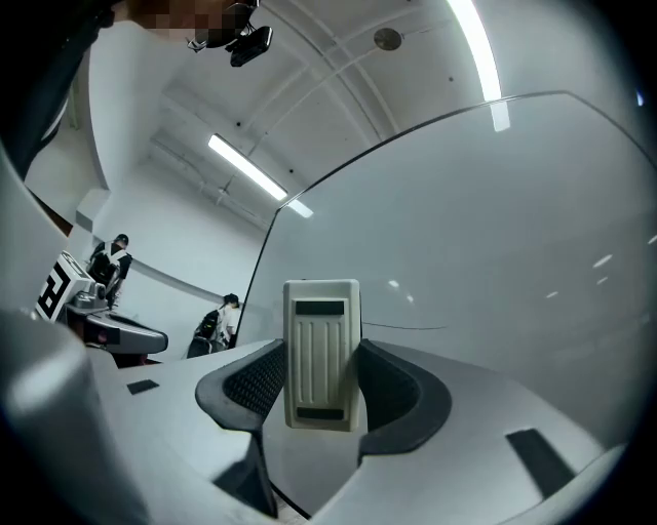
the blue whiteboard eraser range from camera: Not in this picture.
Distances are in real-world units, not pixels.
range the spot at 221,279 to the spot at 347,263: 124.4 inches.
